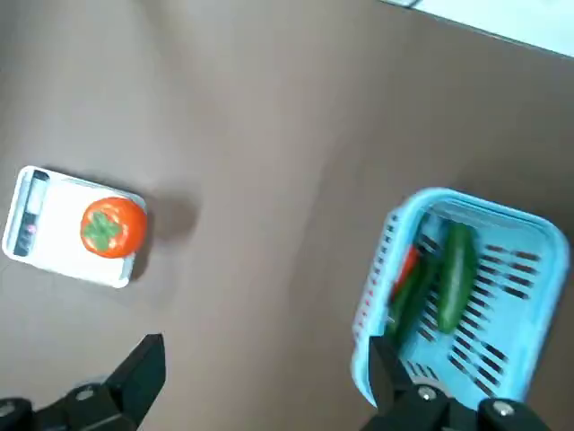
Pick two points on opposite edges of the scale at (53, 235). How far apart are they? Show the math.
Real size ≈ 14.7 cm
Edges: (61, 273), (86, 181)
Size in the image = √((86 − 61)² + (273 − 181)²) = 95 px
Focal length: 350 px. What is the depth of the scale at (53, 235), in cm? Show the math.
Depth = focal length × real size / size in the image = 350 × 14.7 / 95 = 54.2 cm
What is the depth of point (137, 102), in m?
0.544
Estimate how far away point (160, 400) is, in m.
0.569
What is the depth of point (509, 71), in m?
0.543
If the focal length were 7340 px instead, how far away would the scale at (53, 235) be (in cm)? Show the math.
Depth = focal length × real size / size in the image = 7340 × 14.7 / 95 = 1135.8 cm
